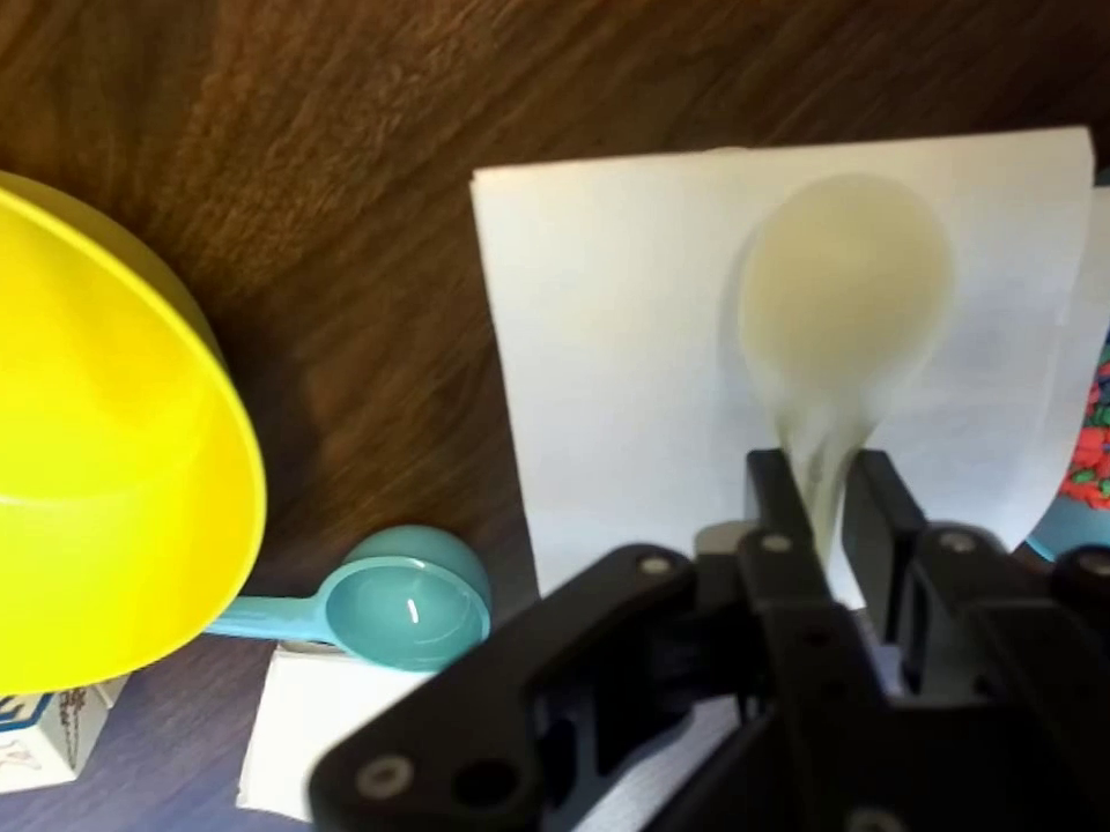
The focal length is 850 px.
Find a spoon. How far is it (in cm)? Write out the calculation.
Position in the image: (846, 269)
Edges: (738, 311), (898, 391)
Apparent size = √((898 − 738)² + (391 − 311)²) = 179 px
True size ≈ 3.5 cm
Distance = focal length × true size ÷ apparent size = 850 × 3.5 ÷ 179 = 16.6 cm
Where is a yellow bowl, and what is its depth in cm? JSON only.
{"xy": [86, 446], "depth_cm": 28.8}
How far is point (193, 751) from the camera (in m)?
0.39
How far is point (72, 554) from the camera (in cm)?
28.3
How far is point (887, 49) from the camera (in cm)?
25.9
